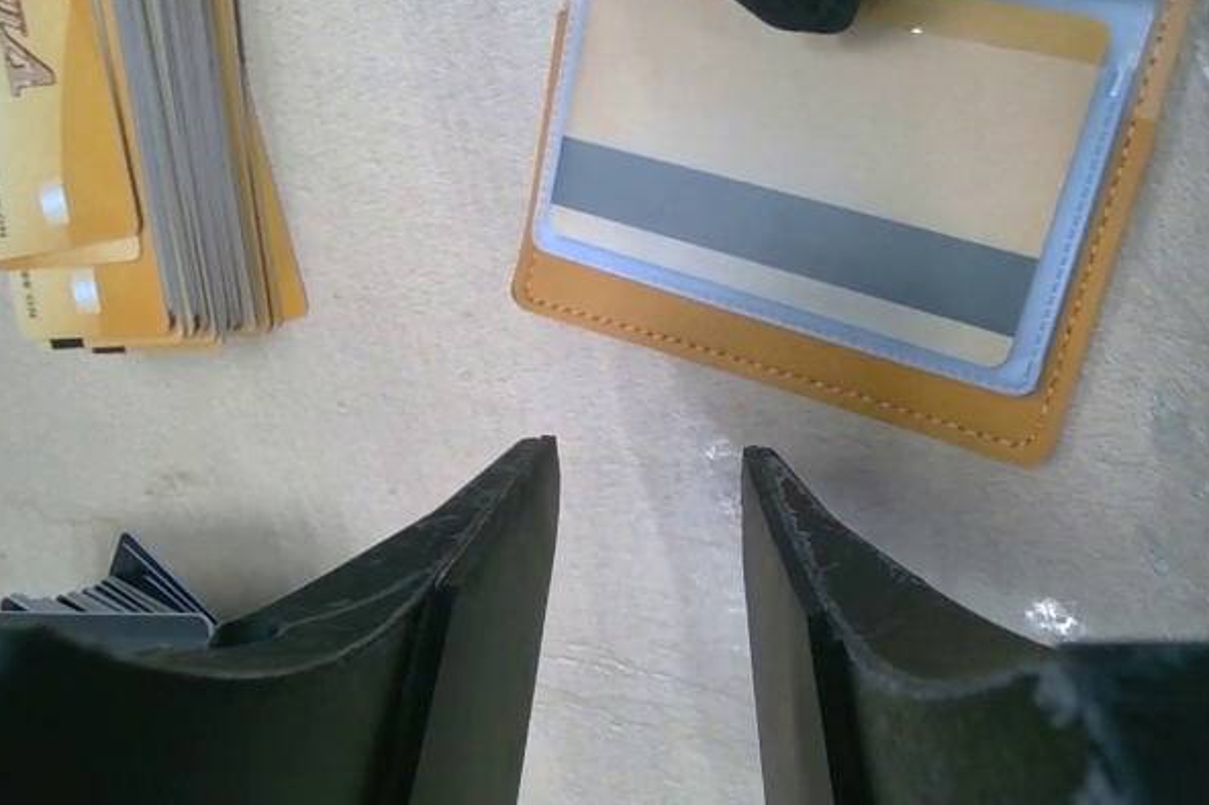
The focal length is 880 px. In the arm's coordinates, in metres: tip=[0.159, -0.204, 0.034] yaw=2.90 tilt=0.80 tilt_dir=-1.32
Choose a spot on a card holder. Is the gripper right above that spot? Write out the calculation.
Card holder: pixel (617, 282)
Spot straight below the gripper: (709, 428)
Gap right in the picture ≈ -0.016 m
Gap up in the picture ≈ 0.029 m
Picture right, in the arm's axes = (cos(yaw), sin(yaw)) = (cos(2.90), sin(2.90)) = (-0.971, 0.239)
Picture up, in the arm's axes = (-sin(yaw), cos(yaw)) = (-0.239, -0.971)
Move = gap right * picture right + gap up * picture up = -0.016 * (-0.971, 0.239) + 0.029 * (-0.239, -0.971) = (0.009, -0.032) m
Target = tip + move = (0.159, -0.204) + (0.009, -0.032) = (0.168, -0.236) m
Length of the move = sqrt(0.009^2 + (-0.032)^2) = 0.033 m
Lined up (within 0.02 m)? 0.033 >= 0.02, so no
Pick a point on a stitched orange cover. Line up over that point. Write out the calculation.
Stitched orange cover: pixel (1001, 425)
Spot straight below the gripper: (709, 428)
Gap right in the picture ≈ 0.054 m
Gap up in the picture ≈ 0.008 m
Picture right, in the arm's axes = (cos(yaw), sin(yaw)) = (cos(2.90), sin(2.90)) = (-0.971, 0.239)
Picture up, in the arm's axes = (-sin(yaw), cos(yaw)) = (-0.239, -0.971)
Move = gap right * picture right + gap up * picture up = 0.054 * (-0.971, 0.239) + 0.008 * (-0.239, -0.971) = (-0.054, 0.005) m
Target = tip + move = (0.159, -0.204) + (-0.054, 0.005) = (0.105, -0.199) m
Length of the move = sqrt((-0.054)^2 + 0.005^2) = 0.054 m
Lined up already (within 0.02 m)? 0.054 >= 0.02, so no
